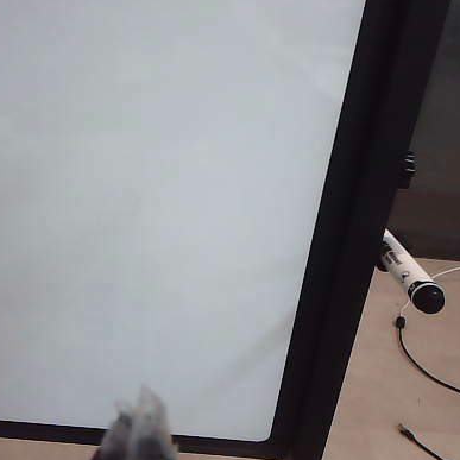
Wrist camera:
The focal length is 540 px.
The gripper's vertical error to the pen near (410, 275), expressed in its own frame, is 9.5 cm down.
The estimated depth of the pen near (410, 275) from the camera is 28.6 cm.
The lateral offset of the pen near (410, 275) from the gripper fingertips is 12.4 cm to the right.
